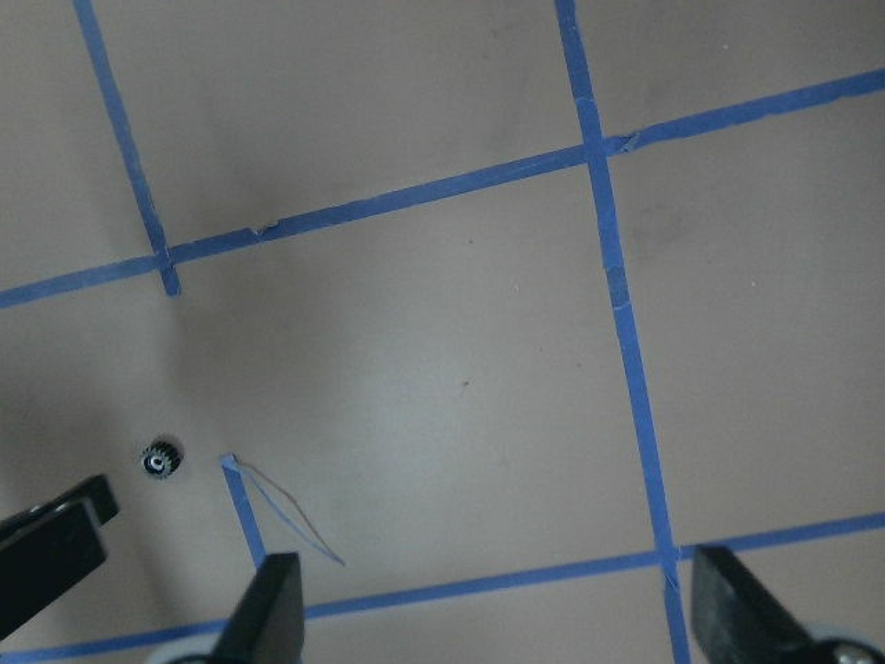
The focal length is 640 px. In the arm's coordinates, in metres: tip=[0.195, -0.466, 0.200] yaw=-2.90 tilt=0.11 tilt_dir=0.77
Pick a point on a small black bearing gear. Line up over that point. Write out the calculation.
Small black bearing gear: at (161, 457)
Spot straight below the gripper: (500, 372)
Error right in the picture ≈ -0.206 m
Error up in the picture ≈ -0.052 m
Picture right, in the arm's axes = (cos(yaw), sin(yaw)) = (cos(-2.90), sin(-2.90)) = (-0.971, -0.239)
Picture up, in the arm's axes = (-sin(yaw), cos(yaw)) = (0.239, -0.971)
Move = error right × picture right + error up × picture up = -0.206 × (-0.971, -0.239) + (-0.052) × (0.239, -0.971) = (0.188, 0.100) m
Target = tip + move = (0.195, -0.466) + (0.188, 0.100) = (0.383, -0.366) m
Distance to move = √(0.188² + 0.100²) = 0.213 m
Lined up before the move (within 0.02 m)? 0.213 ≥ 0.02, so no
